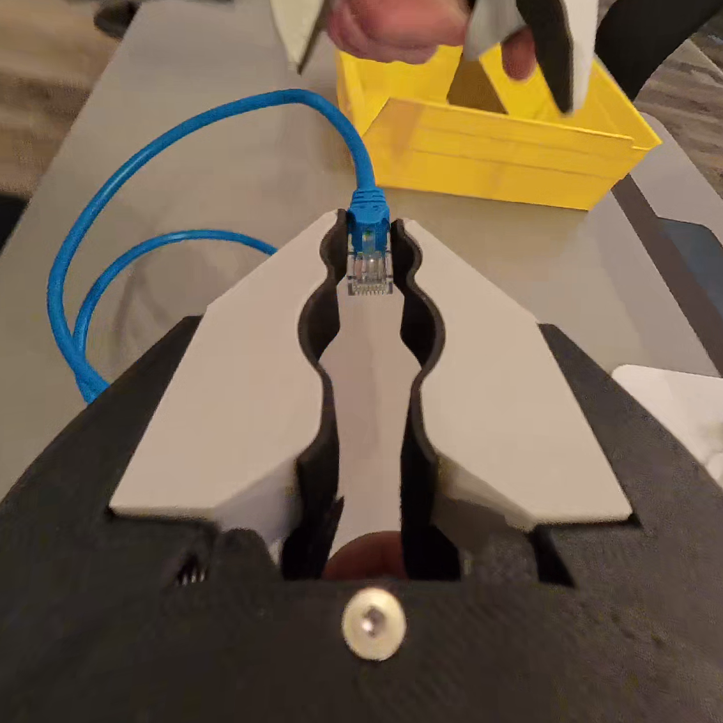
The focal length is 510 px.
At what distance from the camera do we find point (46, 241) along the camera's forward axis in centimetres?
35.8

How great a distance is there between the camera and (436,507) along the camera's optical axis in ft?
0.26

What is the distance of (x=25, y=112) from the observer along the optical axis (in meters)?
1.39

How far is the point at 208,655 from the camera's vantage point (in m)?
0.05

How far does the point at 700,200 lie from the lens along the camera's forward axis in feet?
2.05

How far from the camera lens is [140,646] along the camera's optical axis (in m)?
0.05

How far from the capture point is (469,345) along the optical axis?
3.53 inches

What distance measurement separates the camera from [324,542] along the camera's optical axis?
303mm

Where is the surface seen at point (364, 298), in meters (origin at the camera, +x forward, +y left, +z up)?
(0.402, -0.003, 0.055)

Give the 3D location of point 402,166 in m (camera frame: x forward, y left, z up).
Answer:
(0.458, -0.038, 0.188)

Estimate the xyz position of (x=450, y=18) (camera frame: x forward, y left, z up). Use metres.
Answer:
(0.187, -0.036, 0.141)

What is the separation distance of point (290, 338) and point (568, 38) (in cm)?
13.3

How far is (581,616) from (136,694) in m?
0.04

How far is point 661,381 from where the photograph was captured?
427 mm
